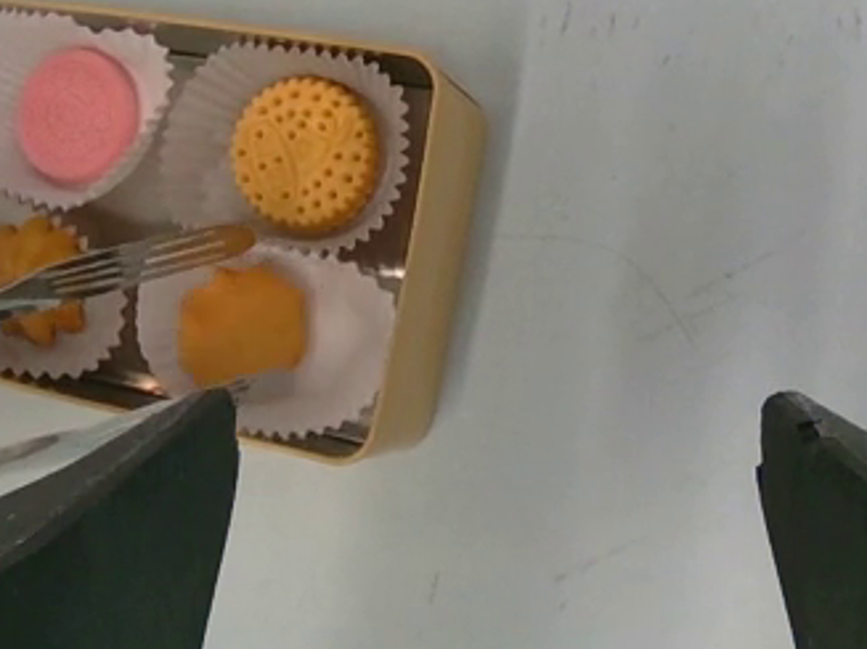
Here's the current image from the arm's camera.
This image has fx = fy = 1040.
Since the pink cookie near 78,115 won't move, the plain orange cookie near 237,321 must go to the left in the image to meet it.
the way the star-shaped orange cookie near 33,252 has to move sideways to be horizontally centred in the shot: right.
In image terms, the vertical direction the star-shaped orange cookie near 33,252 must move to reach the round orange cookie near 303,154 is up.
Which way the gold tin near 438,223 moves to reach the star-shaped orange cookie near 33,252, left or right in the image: left.
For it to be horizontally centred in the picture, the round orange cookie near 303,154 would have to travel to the right.
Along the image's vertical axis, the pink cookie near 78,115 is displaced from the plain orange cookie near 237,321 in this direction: up.
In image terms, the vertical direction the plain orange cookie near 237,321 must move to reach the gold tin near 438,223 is up.
